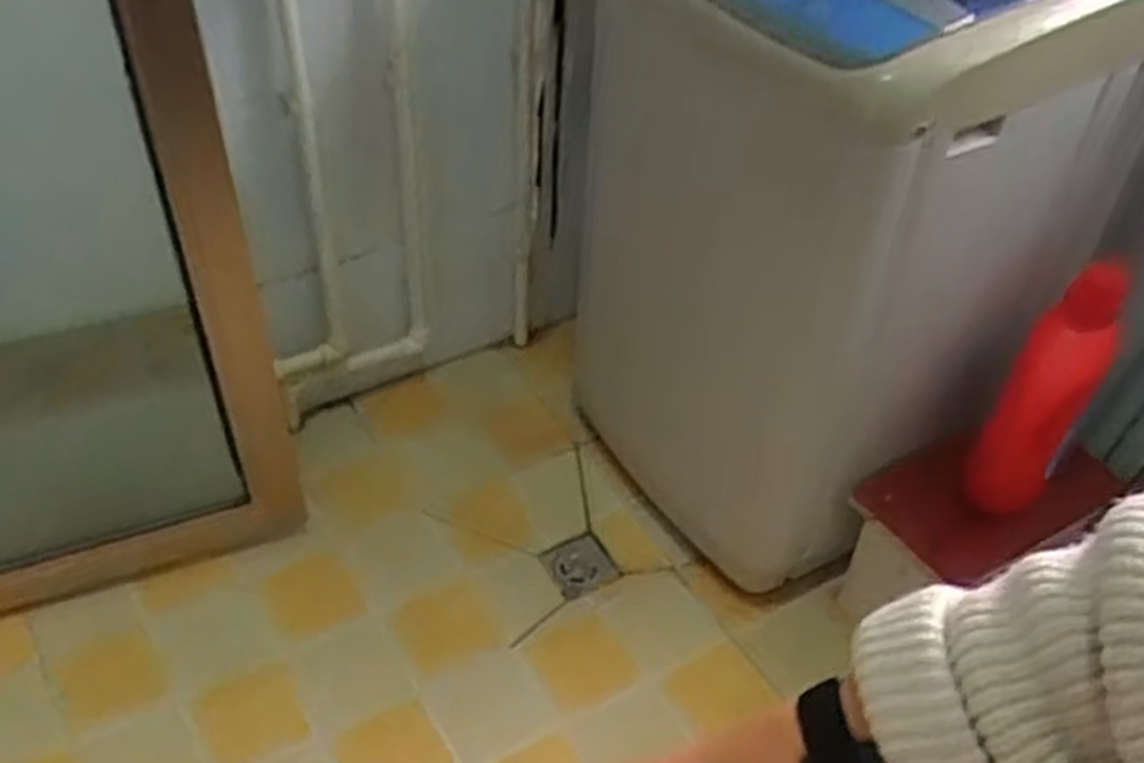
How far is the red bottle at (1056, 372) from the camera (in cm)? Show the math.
Edge pixels: (1119, 261), (982, 511)
Real size ≈ 36.7 cm
Size in the image = √((1119 - 982)² + (511 - 261)²) = 285 px
Focal length ≈ 1080 px
Depth = focal length · real size / size in the image = 1080 · 36.7 / 285 = 139.1 cm
